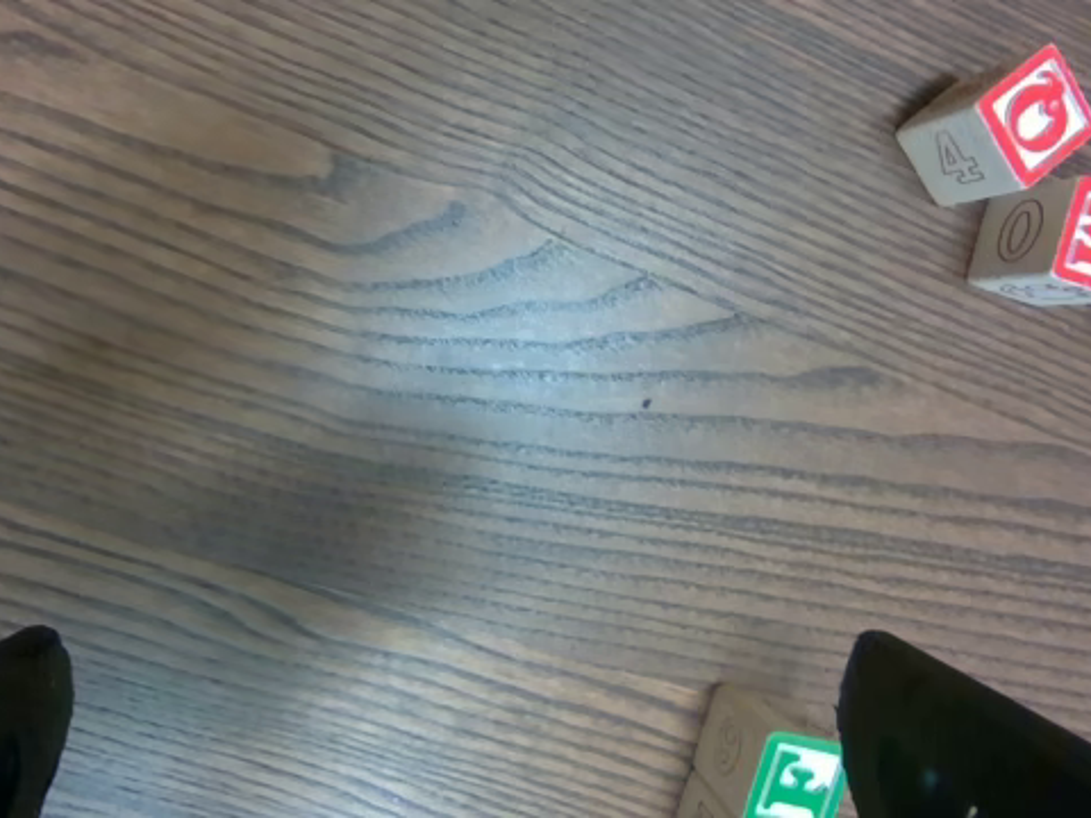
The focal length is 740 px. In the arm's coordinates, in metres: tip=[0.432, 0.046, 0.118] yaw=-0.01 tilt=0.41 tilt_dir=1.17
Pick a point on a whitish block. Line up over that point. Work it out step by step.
Whitish block: at (1005, 123)
Spot straight below the gripper: (374, 492)
Offset right in the image ≈ 0.175 m
Offset up in the image ≈ 0.106 m
Image right, in the arm's axes = (cos(yaw), sin(yaw)) = (cos(-0.01), sin(-0.01)) = (1.000, -0.010)
Image up, in the arm's axes = (-sin(yaw), cos(yaw)) = (0.010, 1.000)
Move = offset right × image right + offset up × image up = 0.175 × (1.000, -0.010) + 0.106 × (0.010, 1.000) = (0.176, 0.104) m
Goal = tip + move = (0.432, 0.046) + (0.176, 0.104) = (0.608, 0.150) m
Distance to move = √(0.176² + 0.104²) = 0.204 m
Lined up before moving (within 0.02 m)? 0.204 ≥ 0.02, so no
